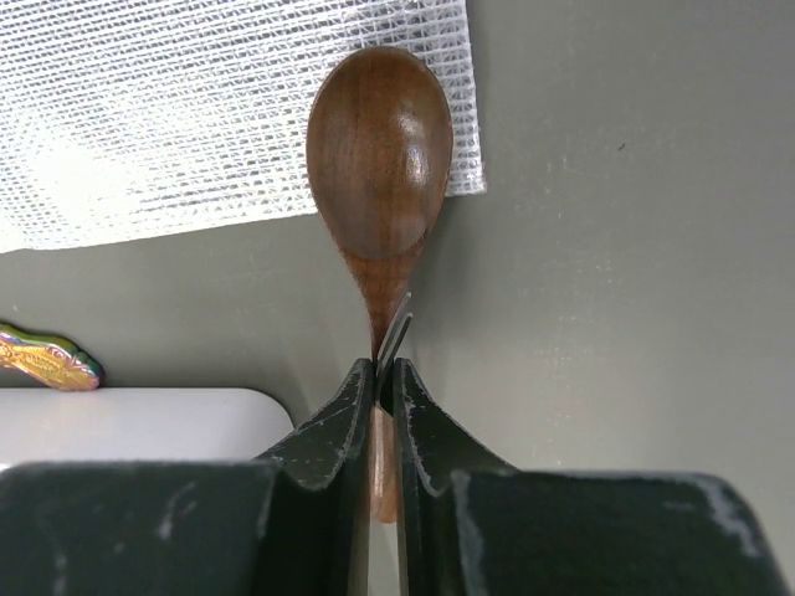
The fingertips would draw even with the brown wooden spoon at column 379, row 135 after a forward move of 1.1 centimeters.
